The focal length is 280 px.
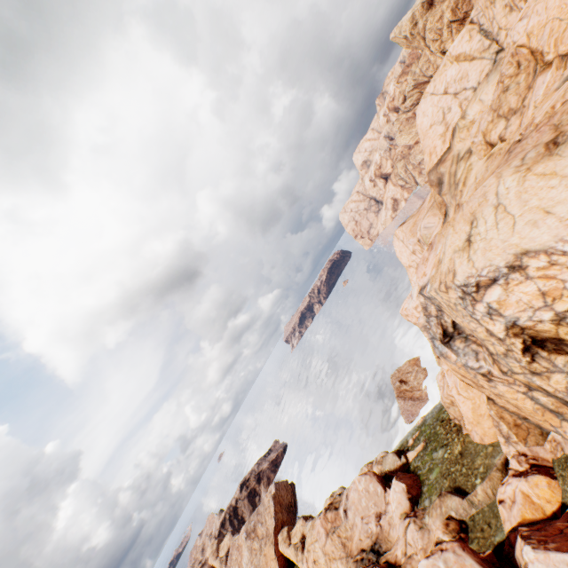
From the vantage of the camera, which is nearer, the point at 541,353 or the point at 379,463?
the point at 541,353

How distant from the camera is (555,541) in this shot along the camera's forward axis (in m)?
14.0

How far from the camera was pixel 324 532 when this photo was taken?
39.3 metres

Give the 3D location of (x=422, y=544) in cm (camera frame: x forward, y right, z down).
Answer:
(2800, 1361, 2568)

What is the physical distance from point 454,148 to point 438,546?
30.7 m

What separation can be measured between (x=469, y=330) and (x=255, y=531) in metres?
83.3

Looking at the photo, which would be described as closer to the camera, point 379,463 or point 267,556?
point 379,463

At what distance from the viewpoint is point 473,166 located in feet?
74.8

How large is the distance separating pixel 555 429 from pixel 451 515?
17546mm

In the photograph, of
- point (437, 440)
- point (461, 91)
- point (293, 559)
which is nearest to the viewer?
point (461, 91)

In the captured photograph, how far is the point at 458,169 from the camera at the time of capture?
2472cm

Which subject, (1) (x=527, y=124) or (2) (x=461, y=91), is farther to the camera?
(2) (x=461, y=91)

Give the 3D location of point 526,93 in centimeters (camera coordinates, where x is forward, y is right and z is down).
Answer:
(1814, 1550, -1216)

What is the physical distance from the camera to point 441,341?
773 inches

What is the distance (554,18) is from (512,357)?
19330mm

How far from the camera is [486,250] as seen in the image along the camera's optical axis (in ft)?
44.0

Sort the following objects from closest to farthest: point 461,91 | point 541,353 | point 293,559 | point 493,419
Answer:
point 541,353
point 493,419
point 461,91
point 293,559

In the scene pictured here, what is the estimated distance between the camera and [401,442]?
49.0m

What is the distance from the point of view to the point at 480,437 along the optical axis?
3000 cm

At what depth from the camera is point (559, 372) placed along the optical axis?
1300cm

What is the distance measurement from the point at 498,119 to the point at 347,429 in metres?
70.3

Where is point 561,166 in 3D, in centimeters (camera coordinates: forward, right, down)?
(1140, 1113, -472)

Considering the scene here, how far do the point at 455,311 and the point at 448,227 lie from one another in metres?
5.01
